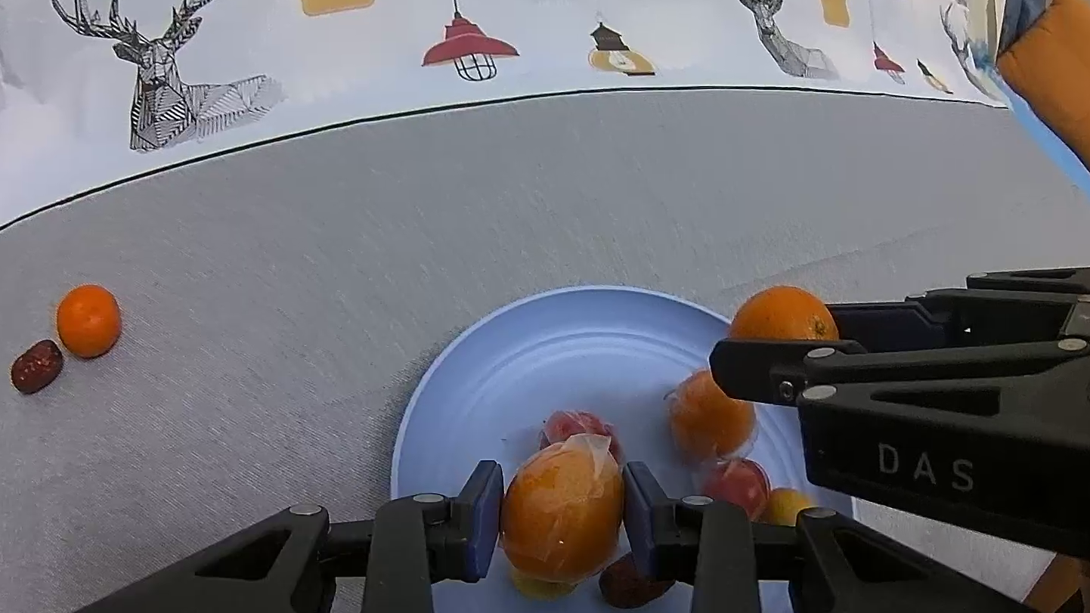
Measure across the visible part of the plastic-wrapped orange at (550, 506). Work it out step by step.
True span ~ 2.9 cm
Opposite edges: (503, 501), (621, 515)
Span in pixels = sqrt((621 - 503)**2 + (515 - 501)**2) = 119 px
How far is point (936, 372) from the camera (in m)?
0.098
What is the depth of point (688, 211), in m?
0.363
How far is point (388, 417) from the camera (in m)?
0.238
